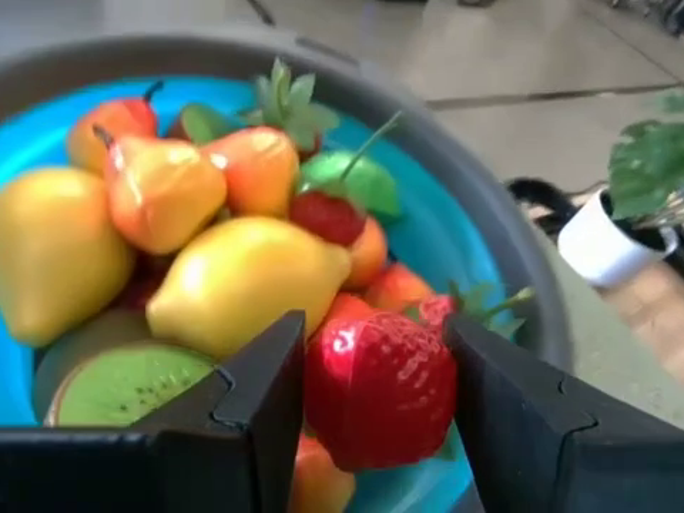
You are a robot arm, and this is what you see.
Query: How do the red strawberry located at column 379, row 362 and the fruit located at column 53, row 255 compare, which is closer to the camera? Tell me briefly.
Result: Closer: the red strawberry
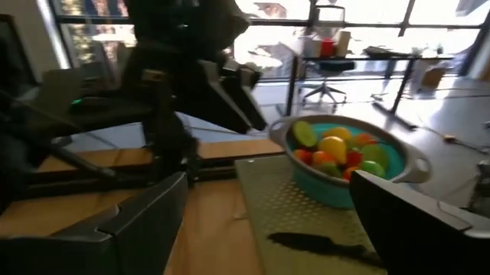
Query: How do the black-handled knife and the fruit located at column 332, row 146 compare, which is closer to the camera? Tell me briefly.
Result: Closer: the black-handled knife
